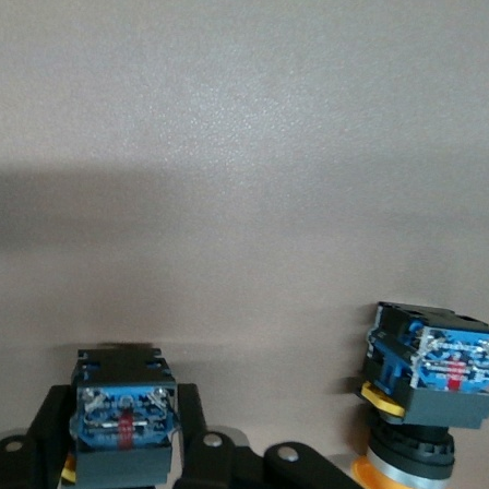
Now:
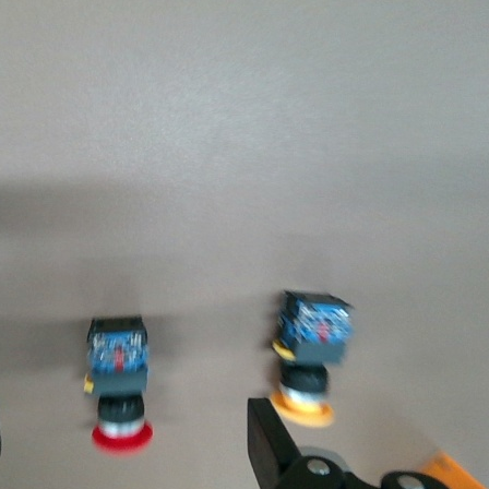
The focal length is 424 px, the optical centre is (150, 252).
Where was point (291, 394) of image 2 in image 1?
[390, 473]
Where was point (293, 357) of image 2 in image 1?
[401, 414]
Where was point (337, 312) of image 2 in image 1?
[483, 344]
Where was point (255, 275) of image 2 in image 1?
[337, 280]
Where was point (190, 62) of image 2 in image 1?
out of view
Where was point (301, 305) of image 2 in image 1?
[424, 331]
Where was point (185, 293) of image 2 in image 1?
[225, 305]
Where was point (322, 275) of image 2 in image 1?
[439, 282]
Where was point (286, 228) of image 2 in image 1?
[389, 206]
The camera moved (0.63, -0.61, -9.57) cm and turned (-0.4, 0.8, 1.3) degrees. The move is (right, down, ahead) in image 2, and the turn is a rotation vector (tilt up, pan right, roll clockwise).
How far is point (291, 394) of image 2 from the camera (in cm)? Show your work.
In image 1: (390, 473)
Lens distortion: small
Corrected for the turn = (390, 473) rotated by (0.4, -0.8, -1.3) degrees = (386, 462)
Parallax in x = 386 - 291 = 95 px
Pixels from centre = 386 - 150 = 236 px
Depth = (focal length * move right - pixels from centre * move ahead) / parallax = (424 * 0.63 - 236 * (-9.57)) / 95 = (267.12 - (-2258.52)) / 95 = 2525.64 / 95 = 26.6 cm
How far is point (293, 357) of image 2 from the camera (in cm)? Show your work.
In image 1: (401, 414)
Lens distortion: small
Corrected for the turn = (401, 414) rotated by (0.4, -0.8, -1.3) degrees = (396, 404)
Parallax in x = 396 - 293 = 103 px
Pixels from centre = 396 - 150 = 246 px
Depth = (focal length * move right - pixels from centre * move ahead) / parallax = (424 * 0.63 - 246 * (-9.57)) / 103 = (267.12 - (-2354.22)) / 103 = 2621.34 / 103 = 25.4 cm
